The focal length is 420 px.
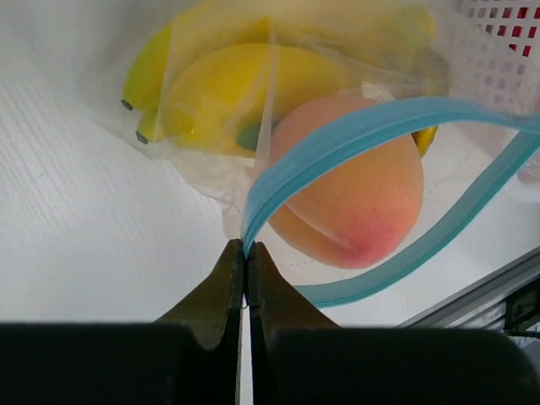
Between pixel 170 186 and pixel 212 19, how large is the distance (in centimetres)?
11.8

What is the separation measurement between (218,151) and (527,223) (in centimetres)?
42.0

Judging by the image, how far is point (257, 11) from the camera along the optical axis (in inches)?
8.61

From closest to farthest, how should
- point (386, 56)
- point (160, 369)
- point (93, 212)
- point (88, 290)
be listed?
point (160, 369) → point (386, 56) → point (93, 212) → point (88, 290)

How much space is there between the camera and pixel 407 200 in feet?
0.580

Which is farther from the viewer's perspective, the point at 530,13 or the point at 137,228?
the point at 137,228

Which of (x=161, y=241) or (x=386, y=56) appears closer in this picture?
(x=386, y=56)

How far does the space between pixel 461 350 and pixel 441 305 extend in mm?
492

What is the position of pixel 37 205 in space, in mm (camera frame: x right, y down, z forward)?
(-147, 2, 258)

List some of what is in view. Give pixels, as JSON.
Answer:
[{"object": "light-blue zipper", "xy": [340, 137]}]

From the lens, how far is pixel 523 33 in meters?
0.248

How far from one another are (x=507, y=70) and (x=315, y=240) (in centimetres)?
17.6

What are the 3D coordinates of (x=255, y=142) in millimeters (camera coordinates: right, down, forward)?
(-7, -28, 197)

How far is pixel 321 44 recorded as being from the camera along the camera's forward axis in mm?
224

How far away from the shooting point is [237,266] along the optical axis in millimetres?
114

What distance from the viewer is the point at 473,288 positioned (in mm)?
491

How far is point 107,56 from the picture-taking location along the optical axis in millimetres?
240

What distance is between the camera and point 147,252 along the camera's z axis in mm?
303
